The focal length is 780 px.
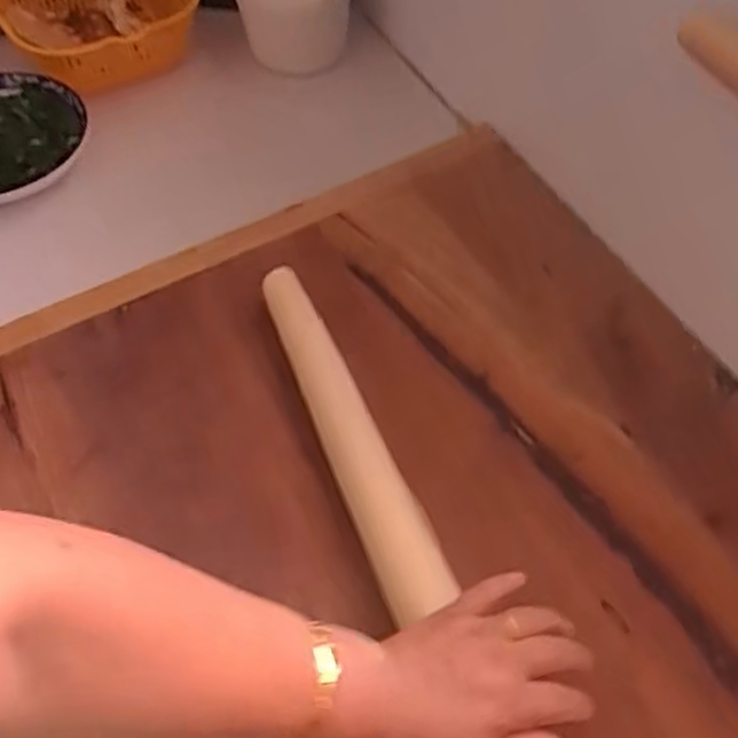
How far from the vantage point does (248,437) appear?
1.948 feet

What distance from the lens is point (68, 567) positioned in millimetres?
312

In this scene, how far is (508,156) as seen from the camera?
735mm

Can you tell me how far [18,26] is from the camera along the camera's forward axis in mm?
835

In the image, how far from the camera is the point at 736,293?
4.179ft

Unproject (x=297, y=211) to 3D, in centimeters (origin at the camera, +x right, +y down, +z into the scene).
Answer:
(-6.4, -14.5, 71.8)

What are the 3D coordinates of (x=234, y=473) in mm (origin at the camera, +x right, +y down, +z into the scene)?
(-101, 80, 599)

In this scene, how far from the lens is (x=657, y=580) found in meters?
0.538

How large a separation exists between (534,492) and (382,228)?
0.281 metres

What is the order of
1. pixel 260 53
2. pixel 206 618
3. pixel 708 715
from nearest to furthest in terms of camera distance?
1. pixel 206 618
2. pixel 708 715
3. pixel 260 53

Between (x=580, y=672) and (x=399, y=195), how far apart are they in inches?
17.41

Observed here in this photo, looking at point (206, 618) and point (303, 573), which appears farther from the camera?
point (303, 573)

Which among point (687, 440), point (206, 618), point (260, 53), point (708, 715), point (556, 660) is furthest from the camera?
point (260, 53)

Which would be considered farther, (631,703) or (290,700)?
(631,703)

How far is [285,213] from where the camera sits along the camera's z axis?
0.712m

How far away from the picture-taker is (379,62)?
34.96 inches

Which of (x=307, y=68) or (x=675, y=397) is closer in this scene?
(x=675, y=397)

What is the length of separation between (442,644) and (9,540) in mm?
235

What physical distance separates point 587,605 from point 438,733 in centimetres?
17.1

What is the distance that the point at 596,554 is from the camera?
0.545m

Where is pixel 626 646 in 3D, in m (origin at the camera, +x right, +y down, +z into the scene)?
(0.175, 0.188, 0.515)

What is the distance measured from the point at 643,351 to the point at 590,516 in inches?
6.32

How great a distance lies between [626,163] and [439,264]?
2.587ft
